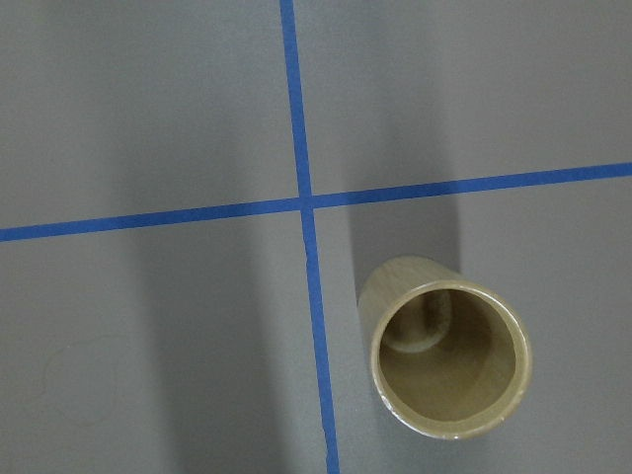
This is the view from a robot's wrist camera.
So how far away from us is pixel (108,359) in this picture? 367 millimeters
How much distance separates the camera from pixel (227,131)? 352 millimeters
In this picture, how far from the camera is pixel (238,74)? 349 millimeters
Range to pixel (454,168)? 349 millimeters
